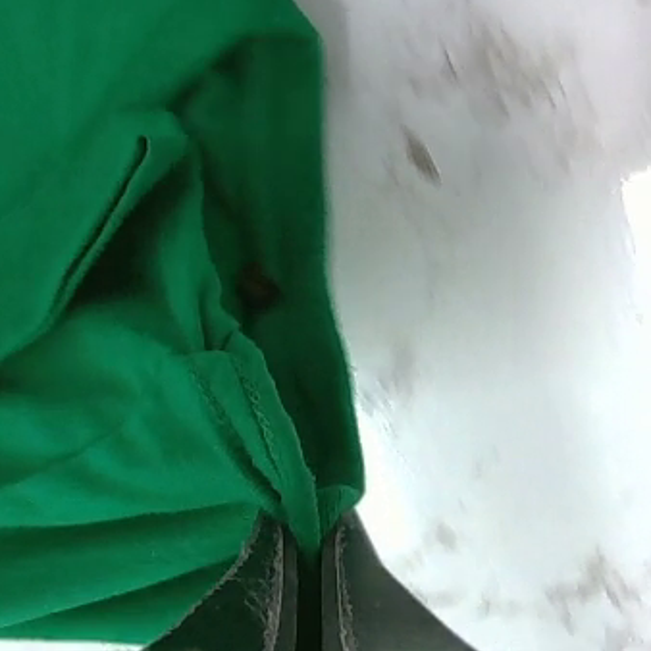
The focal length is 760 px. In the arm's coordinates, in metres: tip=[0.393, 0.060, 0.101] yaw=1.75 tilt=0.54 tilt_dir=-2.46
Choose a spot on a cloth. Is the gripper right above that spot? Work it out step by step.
Cloth: pixel (29, 359)
Where the gripper would land: (398, 370)
Error right in the picture ≈ -0.100 m
Error up in the picture ≈ 0.009 m
Picture right, in the arm's axes = (cos(yaw), sin(yaw)) = (cos(1.75), sin(1.75)) = (-0.178, 0.984)
Picture up, in the arm's axes = (-sin(yaw), cos(yaw)) = (-0.984, -0.178)
Move = error right · picture right + error up · picture up = -0.100 · (-0.178, 0.984) + 0.009 · (-0.984, -0.178) = (0.009, -0.100) m
Target = tip + move = (0.393, 0.060) + (0.009, -0.100) = (0.402, -0.040) m
Length of the move = √(0.009² + (-0.100)²) = 0.100 m
Lined up (within 0.02 m)? 0.100 ≥ 0.02, so no
